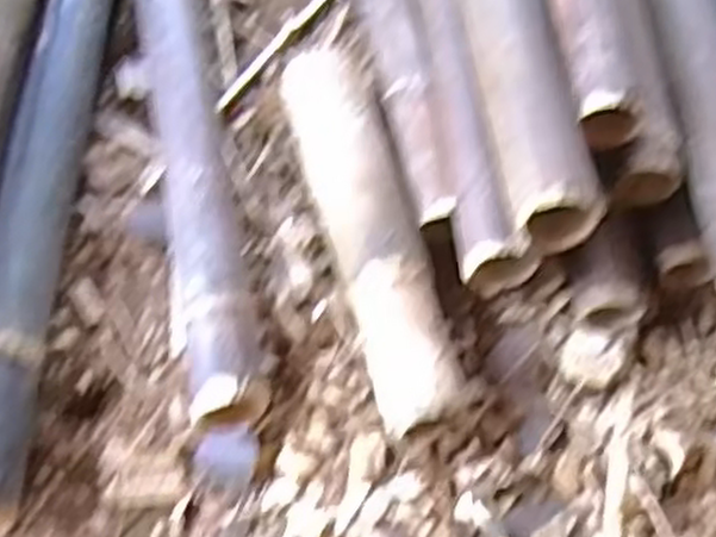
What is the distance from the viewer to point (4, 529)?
66.3 centimetres

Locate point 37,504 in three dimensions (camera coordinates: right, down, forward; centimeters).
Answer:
(-23.4, 17.3, 69.1)

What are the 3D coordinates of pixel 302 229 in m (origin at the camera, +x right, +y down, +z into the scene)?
(-0.045, -0.032, 0.756)

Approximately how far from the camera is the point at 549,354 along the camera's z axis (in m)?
0.701

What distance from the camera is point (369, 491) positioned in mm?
655

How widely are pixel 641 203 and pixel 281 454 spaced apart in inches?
13.04

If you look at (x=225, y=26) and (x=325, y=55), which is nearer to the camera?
(x=325, y=55)

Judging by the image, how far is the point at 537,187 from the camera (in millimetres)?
600

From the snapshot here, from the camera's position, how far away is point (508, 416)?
68.0cm

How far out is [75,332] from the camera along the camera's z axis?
75.2cm

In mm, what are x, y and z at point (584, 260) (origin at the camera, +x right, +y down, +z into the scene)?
(176, -6, 704)

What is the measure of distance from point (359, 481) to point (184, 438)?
5.63 inches

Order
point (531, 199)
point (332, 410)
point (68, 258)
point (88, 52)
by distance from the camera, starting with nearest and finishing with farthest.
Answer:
point (531, 199), point (332, 410), point (68, 258), point (88, 52)

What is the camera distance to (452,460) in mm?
653

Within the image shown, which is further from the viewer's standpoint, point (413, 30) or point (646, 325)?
point (413, 30)

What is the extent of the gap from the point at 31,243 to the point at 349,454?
0.307 meters

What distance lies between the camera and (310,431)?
0.678 metres

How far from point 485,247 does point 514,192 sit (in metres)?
0.048

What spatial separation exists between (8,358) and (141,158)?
240mm

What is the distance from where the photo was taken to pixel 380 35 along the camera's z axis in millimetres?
829

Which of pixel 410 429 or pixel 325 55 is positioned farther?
pixel 325 55

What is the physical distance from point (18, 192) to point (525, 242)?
41.7cm

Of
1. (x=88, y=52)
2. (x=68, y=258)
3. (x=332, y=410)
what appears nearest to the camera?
(x=332, y=410)
